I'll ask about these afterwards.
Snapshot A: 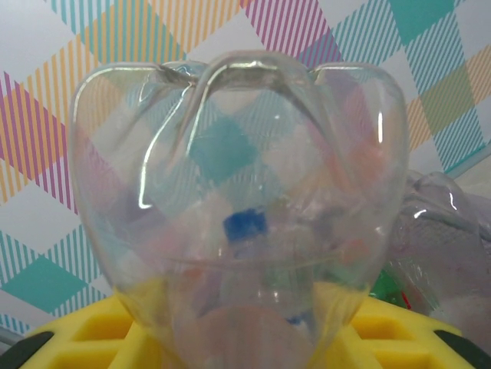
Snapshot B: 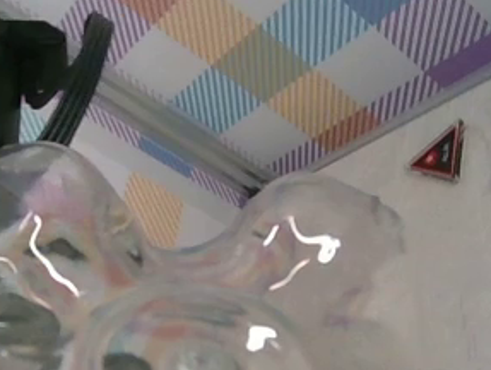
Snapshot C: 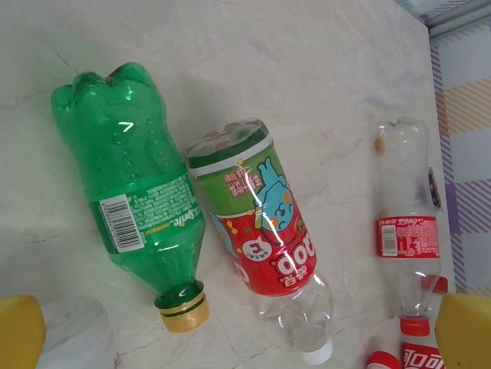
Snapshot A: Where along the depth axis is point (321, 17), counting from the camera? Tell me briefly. The depth is 39.2 centimetres.
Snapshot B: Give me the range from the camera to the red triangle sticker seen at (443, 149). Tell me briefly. Roughly 68.6 centimetres.
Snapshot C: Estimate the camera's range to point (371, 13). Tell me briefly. 54.0 centimetres from the camera.
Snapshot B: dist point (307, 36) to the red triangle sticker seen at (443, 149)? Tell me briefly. Around 21.0 centimetres.
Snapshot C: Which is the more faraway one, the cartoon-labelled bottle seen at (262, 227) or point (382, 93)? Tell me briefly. My answer is point (382, 93).
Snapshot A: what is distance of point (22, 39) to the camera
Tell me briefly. Roughly 32.6 centimetres from the viewpoint.
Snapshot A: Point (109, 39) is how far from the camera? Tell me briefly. Depth: 34.6 centimetres.
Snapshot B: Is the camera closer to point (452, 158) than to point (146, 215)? yes
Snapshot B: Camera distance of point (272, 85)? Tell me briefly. Approximately 85.6 centimetres.
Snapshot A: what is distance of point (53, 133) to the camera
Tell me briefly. Close to 37.6 centimetres.
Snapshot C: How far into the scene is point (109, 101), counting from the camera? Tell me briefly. The depth is 20.4 centimetres.
